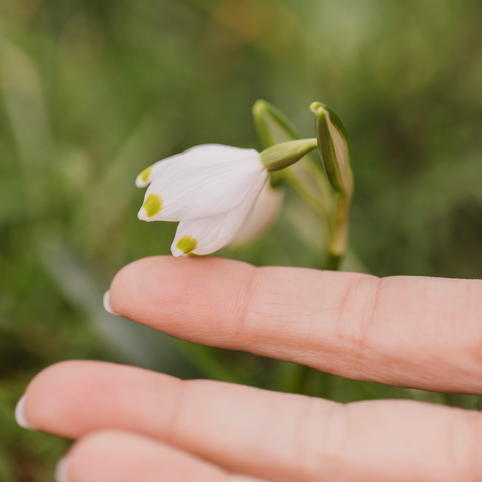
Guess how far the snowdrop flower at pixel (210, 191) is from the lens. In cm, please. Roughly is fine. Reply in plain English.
Relative to the camera, the snowdrop flower at pixel (210, 191) sits at a depth of 12 cm.
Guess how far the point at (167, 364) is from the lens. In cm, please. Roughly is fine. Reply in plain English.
Relative to the camera, the point at (167, 364) sits at a depth of 14 cm.
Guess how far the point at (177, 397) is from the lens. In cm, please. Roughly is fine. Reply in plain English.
Relative to the camera, the point at (177, 397) sits at a depth of 11 cm.
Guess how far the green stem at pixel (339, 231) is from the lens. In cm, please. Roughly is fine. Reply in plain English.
Relative to the camera, the green stem at pixel (339, 231) sits at a depth of 13 cm.
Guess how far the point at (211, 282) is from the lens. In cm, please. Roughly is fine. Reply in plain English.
Relative to the camera, the point at (211, 282) sits at a depth of 12 cm.
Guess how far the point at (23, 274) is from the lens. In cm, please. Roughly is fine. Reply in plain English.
Relative to the camera, the point at (23, 274) sits at a depth of 17 cm.
